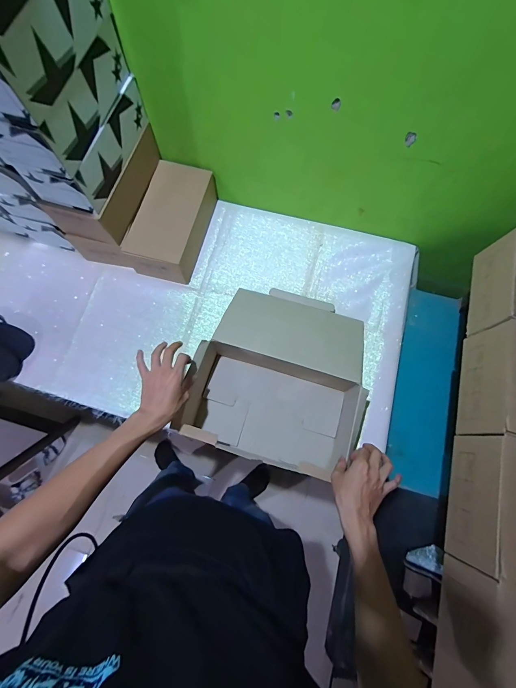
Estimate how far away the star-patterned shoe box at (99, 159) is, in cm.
61.1
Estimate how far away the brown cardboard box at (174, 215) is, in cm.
77.3
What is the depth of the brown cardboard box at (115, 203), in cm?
70.3
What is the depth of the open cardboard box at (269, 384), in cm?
68.3
